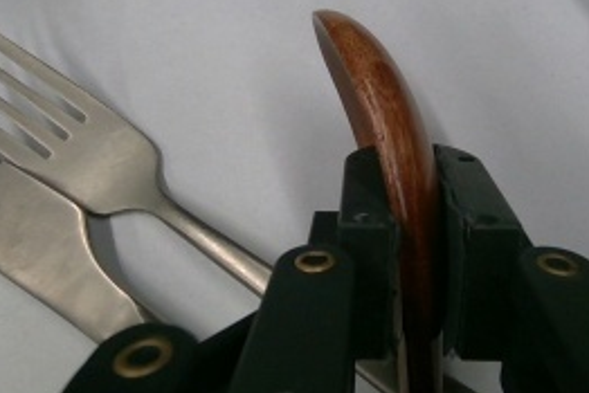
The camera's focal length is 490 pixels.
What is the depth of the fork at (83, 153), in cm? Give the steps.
Actual span: about 2.3 cm
Opposite edges: (58, 190), (113, 110)
Span in pixels = sqrt((113 - 58)^2 + (190 - 110)^2) = 97 px
Depth = focal length * actual span / span in pixels = 490 * 2.3 / 97 = 11.6 cm
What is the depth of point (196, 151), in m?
0.12
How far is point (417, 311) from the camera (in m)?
0.08
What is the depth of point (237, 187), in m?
0.12
